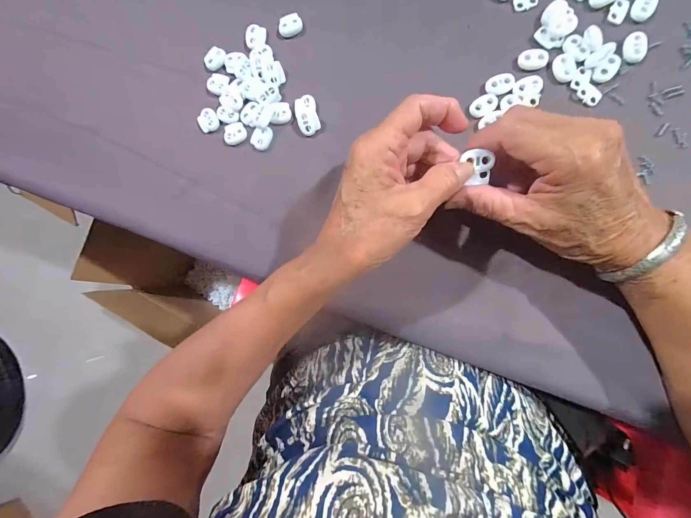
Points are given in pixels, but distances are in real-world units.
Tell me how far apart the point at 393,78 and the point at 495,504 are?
710 millimetres

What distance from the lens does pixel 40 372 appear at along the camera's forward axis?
1022 mm

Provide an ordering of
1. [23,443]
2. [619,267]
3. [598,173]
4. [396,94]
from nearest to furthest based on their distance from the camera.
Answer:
1. [598,173]
2. [619,267]
3. [396,94]
4. [23,443]

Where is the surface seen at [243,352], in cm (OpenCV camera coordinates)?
(-7.4, 6.8, 22.5)

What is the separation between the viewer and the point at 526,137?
0.594 feet

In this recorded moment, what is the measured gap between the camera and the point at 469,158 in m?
0.21

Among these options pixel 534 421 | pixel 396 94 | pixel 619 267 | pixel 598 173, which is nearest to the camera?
pixel 598 173

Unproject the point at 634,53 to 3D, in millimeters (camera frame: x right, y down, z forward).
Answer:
(224, -159, 241)

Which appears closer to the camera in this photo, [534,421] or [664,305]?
[664,305]

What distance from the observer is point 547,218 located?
0.628ft

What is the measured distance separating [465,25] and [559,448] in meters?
0.68

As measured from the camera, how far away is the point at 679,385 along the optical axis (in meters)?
0.21

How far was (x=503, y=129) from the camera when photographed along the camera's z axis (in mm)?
192

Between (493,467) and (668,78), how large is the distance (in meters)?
0.32

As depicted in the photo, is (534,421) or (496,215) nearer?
(496,215)

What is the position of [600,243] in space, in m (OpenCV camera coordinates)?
(0.153, -0.009, 0.186)

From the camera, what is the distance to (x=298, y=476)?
188 mm

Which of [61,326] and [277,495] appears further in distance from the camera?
[61,326]

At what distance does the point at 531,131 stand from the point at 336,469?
234 mm

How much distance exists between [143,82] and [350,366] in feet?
2.20

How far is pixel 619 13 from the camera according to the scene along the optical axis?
247 millimetres

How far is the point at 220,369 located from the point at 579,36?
1.246 feet

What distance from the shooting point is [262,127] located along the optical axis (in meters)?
0.29
